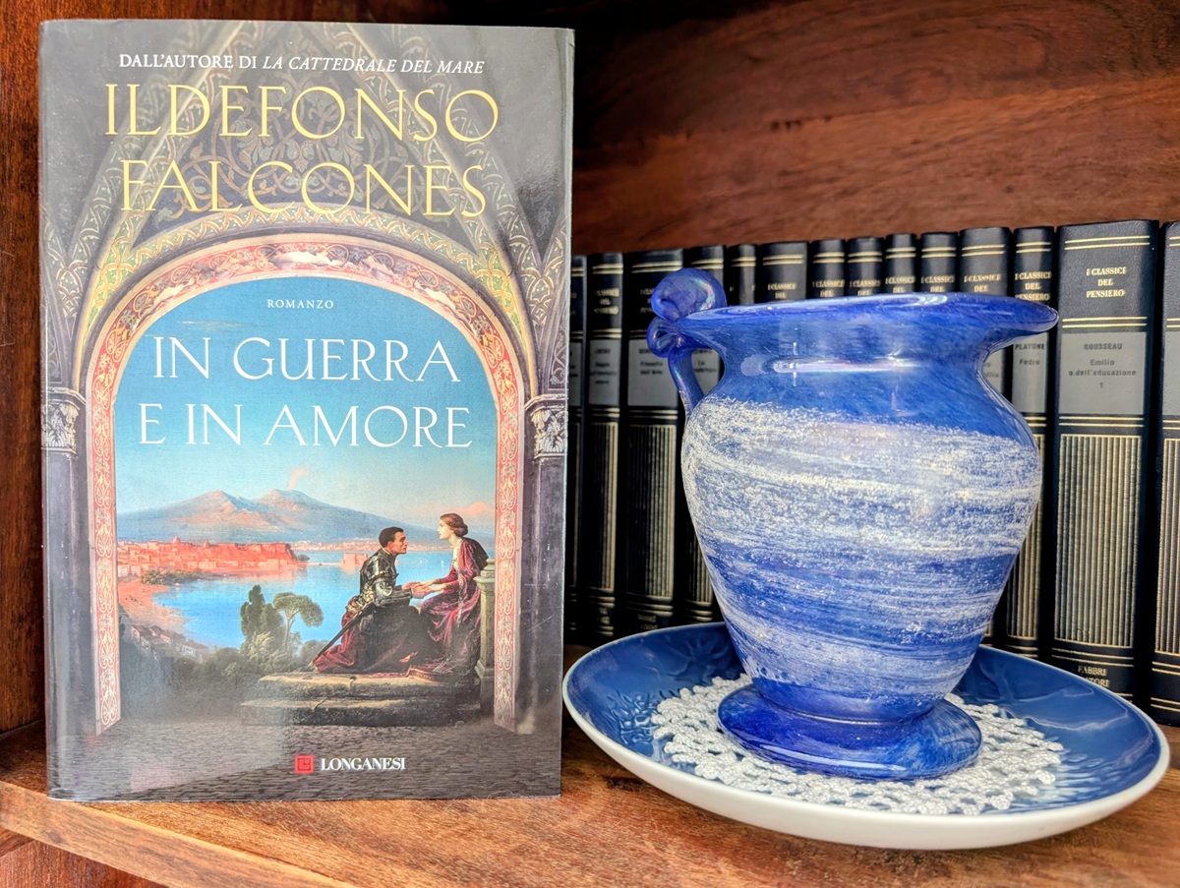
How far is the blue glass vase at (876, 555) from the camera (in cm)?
27.7
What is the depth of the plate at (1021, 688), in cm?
27.3
